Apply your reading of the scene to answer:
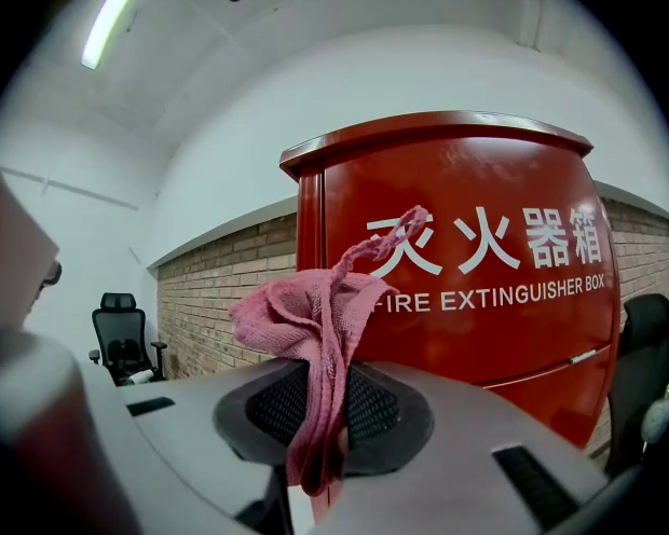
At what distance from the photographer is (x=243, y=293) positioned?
70.1 cm

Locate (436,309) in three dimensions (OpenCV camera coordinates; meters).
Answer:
(0.064, 0.026, 0.092)

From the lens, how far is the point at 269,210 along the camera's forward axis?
55.3 centimetres

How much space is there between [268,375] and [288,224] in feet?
2.13

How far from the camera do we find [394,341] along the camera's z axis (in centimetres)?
9.8

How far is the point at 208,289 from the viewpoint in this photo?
82.0cm

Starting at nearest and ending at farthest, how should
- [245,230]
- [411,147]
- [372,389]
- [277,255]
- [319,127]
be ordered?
[372,389] → [411,147] → [319,127] → [277,255] → [245,230]

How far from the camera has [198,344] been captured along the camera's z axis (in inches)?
32.32

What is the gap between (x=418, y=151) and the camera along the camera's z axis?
107mm

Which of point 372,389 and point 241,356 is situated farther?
point 241,356

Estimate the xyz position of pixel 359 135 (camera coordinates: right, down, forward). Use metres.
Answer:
(0.022, -0.114, 0.119)

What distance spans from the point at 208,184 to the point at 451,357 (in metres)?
1.12

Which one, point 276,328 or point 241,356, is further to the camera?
point 241,356

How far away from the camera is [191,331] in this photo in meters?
0.86

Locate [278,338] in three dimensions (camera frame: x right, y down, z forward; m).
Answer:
(-0.033, 0.042, 0.090)

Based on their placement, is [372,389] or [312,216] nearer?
[372,389]

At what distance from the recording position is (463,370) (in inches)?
3.13

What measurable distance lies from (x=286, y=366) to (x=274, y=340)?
0.056ft

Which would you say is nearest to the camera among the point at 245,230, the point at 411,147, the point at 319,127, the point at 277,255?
the point at 411,147

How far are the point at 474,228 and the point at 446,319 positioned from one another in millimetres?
63

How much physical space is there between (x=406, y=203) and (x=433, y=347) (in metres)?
0.10

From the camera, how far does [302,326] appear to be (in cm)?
9.4

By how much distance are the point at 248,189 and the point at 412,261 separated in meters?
0.67
